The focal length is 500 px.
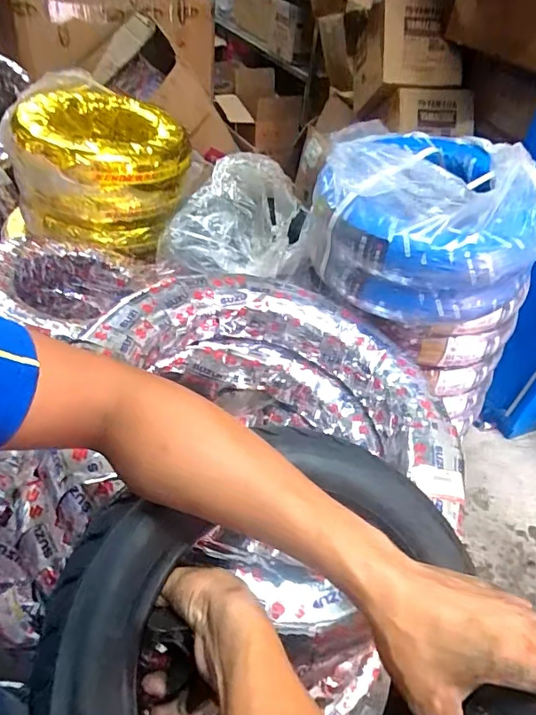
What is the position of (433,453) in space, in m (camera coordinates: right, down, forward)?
(0.225, 0.131, 0.673)

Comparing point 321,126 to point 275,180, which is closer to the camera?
point 275,180

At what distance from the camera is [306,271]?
0.991 meters

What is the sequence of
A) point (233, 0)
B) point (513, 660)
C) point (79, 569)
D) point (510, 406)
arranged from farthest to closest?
point (233, 0) > point (510, 406) > point (79, 569) > point (513, 660)

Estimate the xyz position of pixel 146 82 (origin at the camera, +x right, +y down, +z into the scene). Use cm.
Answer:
(-38.1, -86.5, 156.1)

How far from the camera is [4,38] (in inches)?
63.80

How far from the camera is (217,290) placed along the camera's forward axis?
780 millimetres

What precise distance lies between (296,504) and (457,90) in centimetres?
162.1

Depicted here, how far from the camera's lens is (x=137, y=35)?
1.536m

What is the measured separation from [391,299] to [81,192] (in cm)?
68.2

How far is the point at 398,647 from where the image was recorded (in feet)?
1.060

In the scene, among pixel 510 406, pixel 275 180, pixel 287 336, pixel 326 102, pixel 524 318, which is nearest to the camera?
pixel 287 336

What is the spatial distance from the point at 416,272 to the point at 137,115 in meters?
0.868

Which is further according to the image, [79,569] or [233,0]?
[233,0]

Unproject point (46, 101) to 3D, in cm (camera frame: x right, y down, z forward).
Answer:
(-50.0, -57.8, 111.9)

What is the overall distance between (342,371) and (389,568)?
50.1 centimetres

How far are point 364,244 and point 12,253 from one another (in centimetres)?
70.3

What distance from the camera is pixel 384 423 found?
0.801 meters

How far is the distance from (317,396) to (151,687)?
1.687ft

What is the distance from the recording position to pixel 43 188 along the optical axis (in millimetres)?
1061

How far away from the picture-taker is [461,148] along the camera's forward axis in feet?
2.915

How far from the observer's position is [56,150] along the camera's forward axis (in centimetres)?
100.9

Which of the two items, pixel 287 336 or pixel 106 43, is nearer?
pixel 287 336
